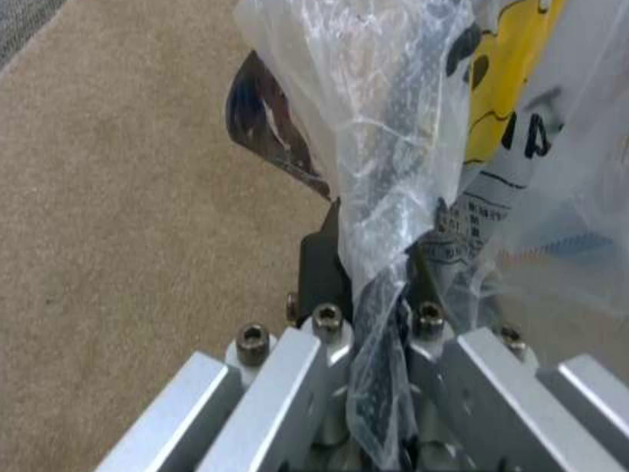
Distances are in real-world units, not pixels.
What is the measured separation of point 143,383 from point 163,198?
0.148m

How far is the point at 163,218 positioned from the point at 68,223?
3.69 inches

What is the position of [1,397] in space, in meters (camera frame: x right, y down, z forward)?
(-0.282, 0.109, 0.336)

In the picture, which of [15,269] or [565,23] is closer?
[565,23]

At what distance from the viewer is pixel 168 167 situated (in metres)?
0.425

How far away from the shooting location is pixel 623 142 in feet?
0.579

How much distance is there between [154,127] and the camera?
1.423 ft

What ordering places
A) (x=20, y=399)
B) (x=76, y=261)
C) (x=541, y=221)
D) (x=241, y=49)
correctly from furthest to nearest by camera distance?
1. (x=241, y=49)
2. (x=76, y=261)
3. (x=20, y=399)
4. (x=541, y=221)

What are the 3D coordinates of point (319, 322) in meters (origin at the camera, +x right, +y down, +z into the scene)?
(0.001, 0.017, 0.098)

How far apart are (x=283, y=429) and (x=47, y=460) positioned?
368 mm

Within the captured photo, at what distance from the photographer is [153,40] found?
463 mm

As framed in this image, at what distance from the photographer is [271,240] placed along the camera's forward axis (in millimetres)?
428

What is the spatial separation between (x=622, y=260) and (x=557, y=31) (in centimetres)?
11.9

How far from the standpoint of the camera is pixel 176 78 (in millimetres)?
456

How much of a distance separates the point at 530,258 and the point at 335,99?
0.203m

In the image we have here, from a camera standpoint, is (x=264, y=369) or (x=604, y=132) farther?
(x=604, y=132)

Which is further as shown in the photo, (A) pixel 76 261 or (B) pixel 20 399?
(A) pixel 76 261

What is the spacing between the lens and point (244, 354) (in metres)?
0.094

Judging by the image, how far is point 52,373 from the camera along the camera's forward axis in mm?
349

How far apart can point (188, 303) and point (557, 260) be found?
329mm

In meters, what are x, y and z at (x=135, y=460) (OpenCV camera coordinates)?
(-0.031, 0.029, 0.065)

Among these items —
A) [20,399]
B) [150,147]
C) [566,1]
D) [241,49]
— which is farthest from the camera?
[241,49]

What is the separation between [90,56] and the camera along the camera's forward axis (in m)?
0.440
